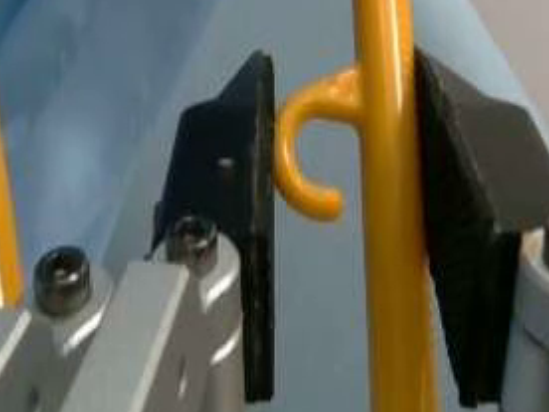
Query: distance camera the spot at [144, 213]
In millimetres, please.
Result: 513 mm
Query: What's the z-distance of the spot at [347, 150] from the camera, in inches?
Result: 19.2 in
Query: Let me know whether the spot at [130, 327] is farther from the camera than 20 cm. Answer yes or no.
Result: no
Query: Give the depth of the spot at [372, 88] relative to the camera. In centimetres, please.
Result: 13.3 cm
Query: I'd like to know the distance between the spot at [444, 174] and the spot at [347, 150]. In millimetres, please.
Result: 374 mm
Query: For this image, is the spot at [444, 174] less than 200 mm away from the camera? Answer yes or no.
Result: yes
